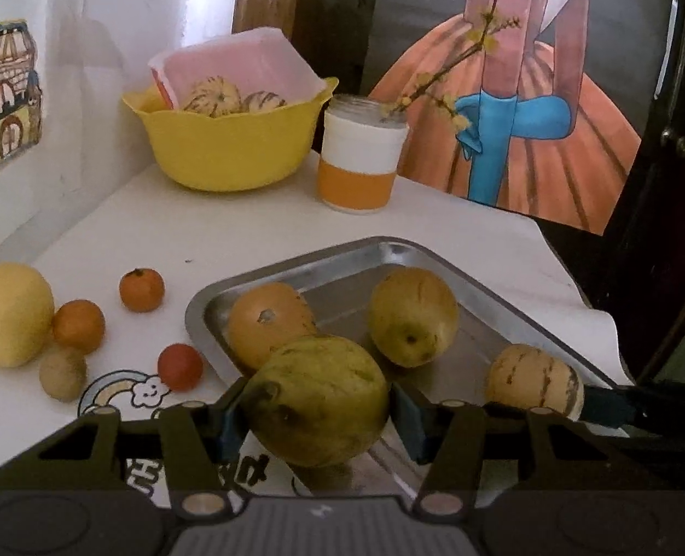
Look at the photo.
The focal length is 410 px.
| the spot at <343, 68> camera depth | 64.2 cm. |
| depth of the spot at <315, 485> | 16.1 cm. |
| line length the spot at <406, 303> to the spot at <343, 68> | 57.4 cm. |
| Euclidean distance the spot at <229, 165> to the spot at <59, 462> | 31.8 cm. |
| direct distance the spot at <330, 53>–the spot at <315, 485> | 67.1 cm. |
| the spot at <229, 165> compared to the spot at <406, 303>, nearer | The spot at <406, 303>. |
